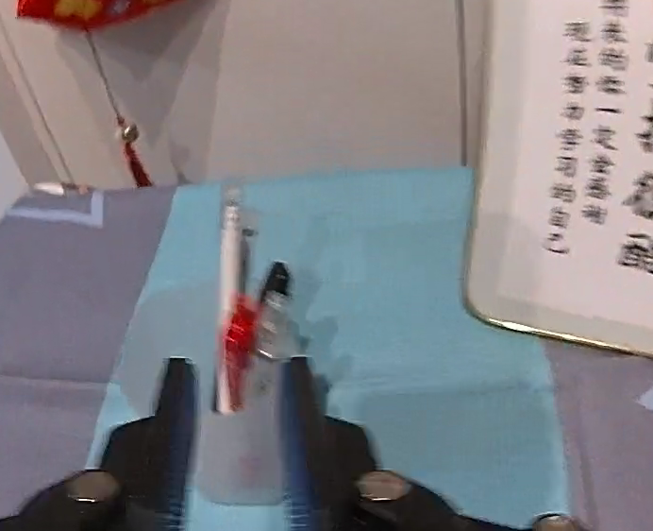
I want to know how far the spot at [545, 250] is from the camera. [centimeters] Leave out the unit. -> 29.7
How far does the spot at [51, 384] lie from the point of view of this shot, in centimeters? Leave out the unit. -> 32.8
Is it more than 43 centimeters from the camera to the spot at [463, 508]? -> No.
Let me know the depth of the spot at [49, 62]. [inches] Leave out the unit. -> 23.9
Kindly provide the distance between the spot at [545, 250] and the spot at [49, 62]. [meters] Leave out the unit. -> 0.592
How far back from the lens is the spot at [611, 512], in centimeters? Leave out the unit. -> 23.8
